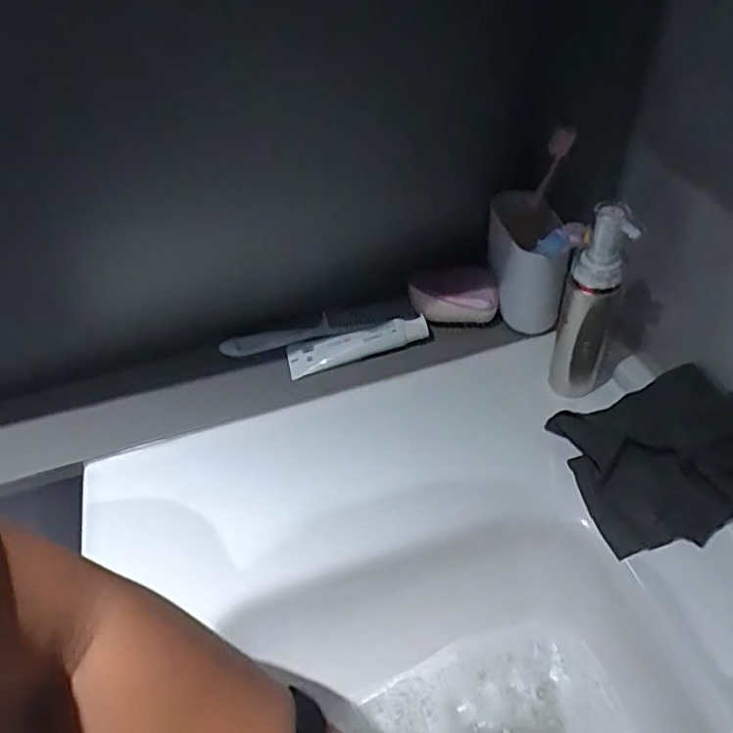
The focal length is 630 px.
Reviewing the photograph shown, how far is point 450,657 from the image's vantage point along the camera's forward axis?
0.50m

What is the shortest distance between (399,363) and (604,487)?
0.21 metres

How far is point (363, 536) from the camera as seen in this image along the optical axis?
0.49 meters

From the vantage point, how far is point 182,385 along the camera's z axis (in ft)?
1.98

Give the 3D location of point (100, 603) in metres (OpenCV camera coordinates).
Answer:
(-0.114, 0.102, 0.269)

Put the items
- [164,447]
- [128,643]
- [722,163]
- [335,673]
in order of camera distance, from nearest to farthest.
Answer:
[128,643] → [722,163] → [335,673] → [164,447]

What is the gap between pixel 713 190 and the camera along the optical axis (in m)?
0.45

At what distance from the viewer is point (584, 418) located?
1.712 feet

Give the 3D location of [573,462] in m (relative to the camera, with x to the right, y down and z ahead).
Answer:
(0.167, 0.077, 0.505)

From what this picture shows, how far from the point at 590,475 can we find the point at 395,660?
0.21 metres

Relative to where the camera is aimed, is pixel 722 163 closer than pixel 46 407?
Yes

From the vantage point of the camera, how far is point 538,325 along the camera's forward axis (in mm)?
605

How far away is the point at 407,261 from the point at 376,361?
4.19 inches

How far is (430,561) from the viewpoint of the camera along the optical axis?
490 mm

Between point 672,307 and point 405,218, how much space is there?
234 millimetres

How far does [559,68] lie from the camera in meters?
0.44

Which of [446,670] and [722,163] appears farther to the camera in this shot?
[446,670]

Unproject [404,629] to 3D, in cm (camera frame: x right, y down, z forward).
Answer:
(3.0, 20.7, 49.3)

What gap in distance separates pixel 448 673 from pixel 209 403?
313 millimetres

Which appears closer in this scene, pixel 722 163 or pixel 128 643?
pixel 128 643

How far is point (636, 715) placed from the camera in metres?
0.46

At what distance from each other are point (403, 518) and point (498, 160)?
30.2cm

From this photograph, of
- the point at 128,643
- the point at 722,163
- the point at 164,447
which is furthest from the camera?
the point at 164,447
